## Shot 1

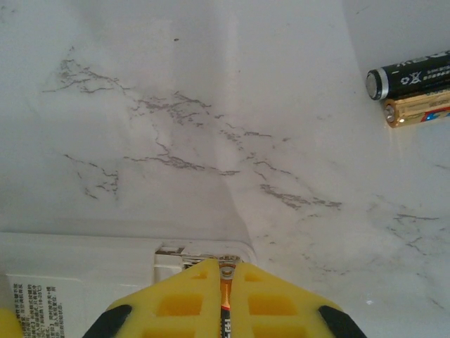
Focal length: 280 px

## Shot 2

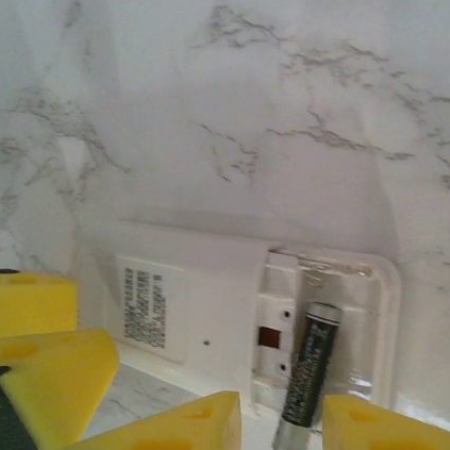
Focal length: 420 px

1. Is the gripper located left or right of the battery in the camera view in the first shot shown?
left
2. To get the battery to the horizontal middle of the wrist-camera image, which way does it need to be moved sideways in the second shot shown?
left
